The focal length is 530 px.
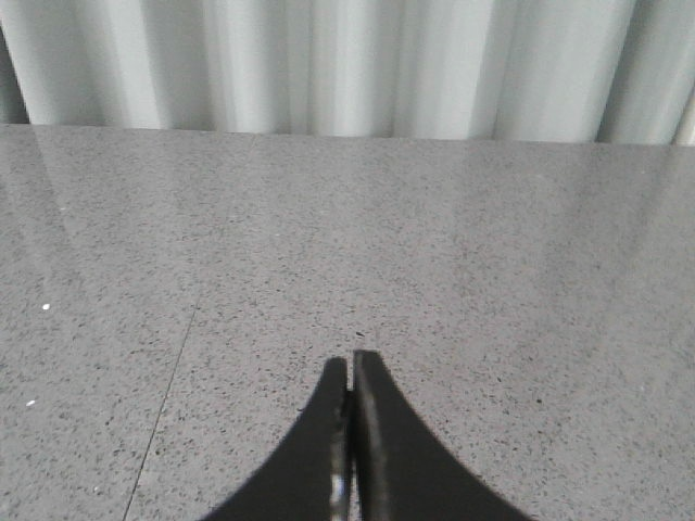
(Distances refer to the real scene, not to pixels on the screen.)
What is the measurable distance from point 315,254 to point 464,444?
0.21 metres

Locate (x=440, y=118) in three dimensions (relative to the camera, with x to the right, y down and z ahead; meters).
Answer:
(0.123, -0.165, 0.686)

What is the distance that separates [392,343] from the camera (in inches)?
14.99

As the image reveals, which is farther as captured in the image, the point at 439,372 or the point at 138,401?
the point at 439,372

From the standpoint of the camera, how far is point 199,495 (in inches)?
11.20

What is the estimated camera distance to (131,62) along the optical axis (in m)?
0.63

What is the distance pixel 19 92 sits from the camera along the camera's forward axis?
67.2cm

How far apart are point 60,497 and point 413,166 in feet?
1.52

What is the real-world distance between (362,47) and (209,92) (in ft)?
0.67

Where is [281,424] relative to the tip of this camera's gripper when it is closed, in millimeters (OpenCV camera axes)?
(-40, 74, 205)

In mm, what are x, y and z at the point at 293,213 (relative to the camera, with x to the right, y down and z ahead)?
(-49, -34, 520)

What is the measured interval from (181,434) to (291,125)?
0.47 metres

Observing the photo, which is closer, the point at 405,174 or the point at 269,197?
the point at 269,197

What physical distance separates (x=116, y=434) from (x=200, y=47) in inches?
19.20

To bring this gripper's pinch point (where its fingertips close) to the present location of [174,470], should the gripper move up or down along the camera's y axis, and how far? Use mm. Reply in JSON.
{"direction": "down", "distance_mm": 90}

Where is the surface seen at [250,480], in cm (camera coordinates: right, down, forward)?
(-1.2, 3.1, 7.1)

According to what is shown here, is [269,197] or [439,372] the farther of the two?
[269,197]

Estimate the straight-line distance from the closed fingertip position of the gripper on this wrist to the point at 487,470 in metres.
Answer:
0.22

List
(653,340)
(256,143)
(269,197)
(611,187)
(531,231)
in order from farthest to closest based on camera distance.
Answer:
(256,143) > (611,187) > (269,197) > (531,231) > (653,340)

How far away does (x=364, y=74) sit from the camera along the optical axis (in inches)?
25.37

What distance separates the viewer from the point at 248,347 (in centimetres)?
37.2

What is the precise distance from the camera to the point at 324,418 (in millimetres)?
86

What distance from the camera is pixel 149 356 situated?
1.185ft

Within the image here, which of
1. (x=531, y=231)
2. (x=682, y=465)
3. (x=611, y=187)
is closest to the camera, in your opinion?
(x=682, y=465)

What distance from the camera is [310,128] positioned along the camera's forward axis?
27.73 inches

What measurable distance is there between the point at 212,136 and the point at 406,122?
0.819 feet

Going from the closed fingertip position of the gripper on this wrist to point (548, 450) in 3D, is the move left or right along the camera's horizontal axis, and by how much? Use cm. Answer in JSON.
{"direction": "right", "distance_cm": 11.7}
